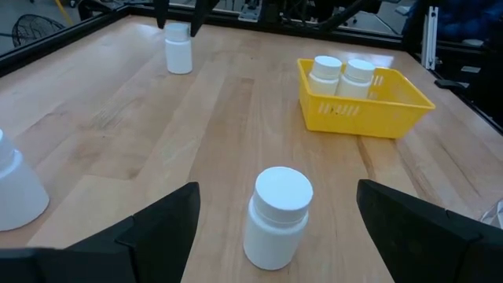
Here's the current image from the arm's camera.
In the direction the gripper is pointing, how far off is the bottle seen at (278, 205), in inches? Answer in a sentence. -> In the pointing direction, the distance still to close between the jaws and the bottle seen at (278, 205) is 1.1 inches.
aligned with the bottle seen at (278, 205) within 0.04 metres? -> yes
